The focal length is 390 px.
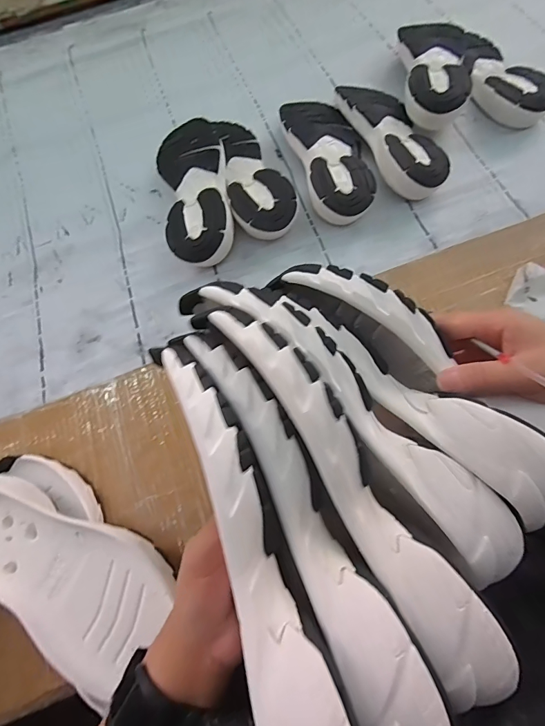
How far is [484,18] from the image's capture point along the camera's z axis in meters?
0.696

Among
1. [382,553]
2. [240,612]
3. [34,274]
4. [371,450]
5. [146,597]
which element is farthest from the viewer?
[34,274]

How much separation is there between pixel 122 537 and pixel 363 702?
0.739ft

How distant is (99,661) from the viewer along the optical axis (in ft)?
0.971

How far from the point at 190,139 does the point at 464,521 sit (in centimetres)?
57.4

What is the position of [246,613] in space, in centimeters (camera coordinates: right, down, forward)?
(-1.2, 11.4, 17.9)

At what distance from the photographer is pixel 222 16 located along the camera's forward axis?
0.744 metres

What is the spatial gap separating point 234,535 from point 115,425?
276 millimetres

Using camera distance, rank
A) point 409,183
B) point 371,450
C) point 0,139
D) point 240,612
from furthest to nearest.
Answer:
point 0,139 > point 409,183 > point 371,450 > point 240,612

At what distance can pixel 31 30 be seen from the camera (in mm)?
792

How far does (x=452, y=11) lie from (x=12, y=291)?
90.6 cm

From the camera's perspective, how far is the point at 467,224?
0.524 m

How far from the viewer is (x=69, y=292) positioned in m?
0.536

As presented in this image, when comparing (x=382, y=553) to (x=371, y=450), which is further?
(x=371, y=450)

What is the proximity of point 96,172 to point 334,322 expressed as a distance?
0.558m

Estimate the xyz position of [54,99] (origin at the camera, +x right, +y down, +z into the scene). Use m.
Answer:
(-0.390, -0.472, 0.699)

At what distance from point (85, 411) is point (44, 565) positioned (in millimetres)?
153

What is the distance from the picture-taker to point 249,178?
1.735ft

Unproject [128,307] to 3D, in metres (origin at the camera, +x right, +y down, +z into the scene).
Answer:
(-0.189, -0.073, 0.515)

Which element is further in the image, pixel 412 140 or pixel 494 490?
pixel 412 140

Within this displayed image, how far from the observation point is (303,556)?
19.8 cm

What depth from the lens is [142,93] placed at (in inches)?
26.93

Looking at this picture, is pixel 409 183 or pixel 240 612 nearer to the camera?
pixel 240 612
